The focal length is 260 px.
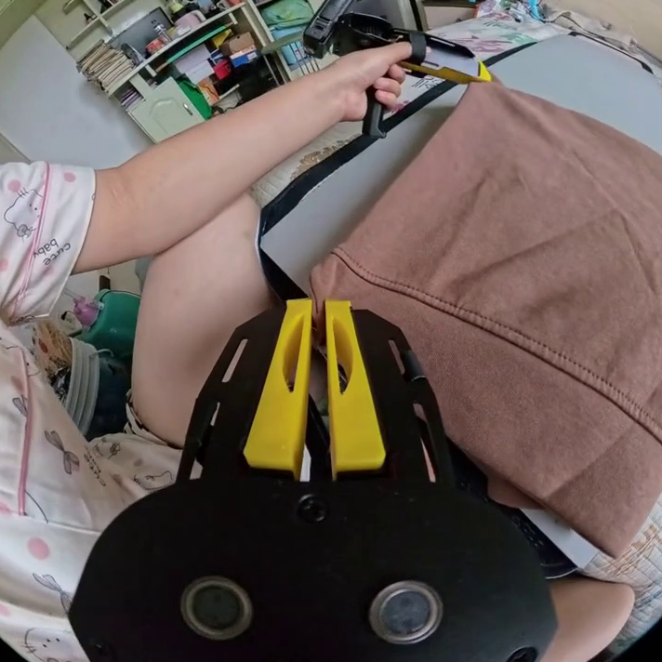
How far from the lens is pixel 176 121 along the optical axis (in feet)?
4.727

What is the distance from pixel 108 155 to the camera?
1550 mm

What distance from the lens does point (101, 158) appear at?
152.6 centimetres

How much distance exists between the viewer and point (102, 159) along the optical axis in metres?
1.539

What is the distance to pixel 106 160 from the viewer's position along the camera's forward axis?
156.8 centimetres

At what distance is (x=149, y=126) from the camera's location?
133.5 cm

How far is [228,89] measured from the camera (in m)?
1.737
